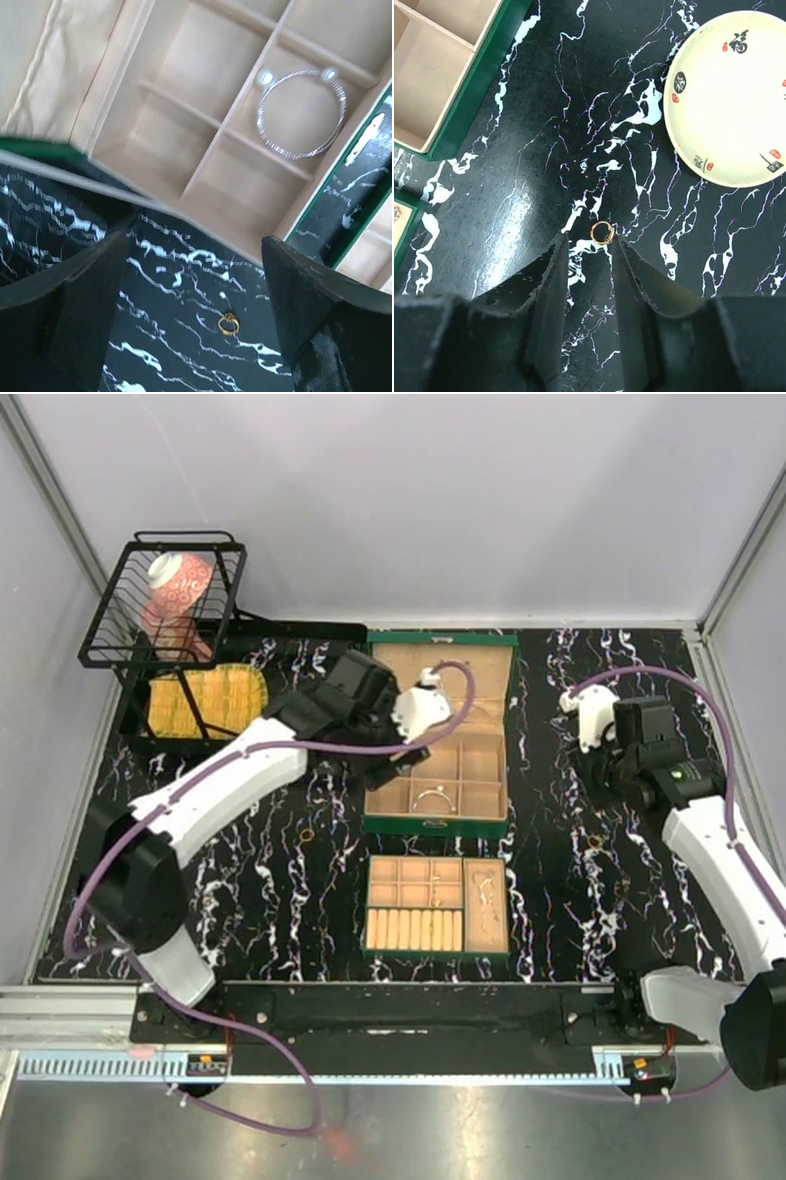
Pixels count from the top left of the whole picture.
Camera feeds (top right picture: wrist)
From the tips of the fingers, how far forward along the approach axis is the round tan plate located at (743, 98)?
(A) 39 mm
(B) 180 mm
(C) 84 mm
B
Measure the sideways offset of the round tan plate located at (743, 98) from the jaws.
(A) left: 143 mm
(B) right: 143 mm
B
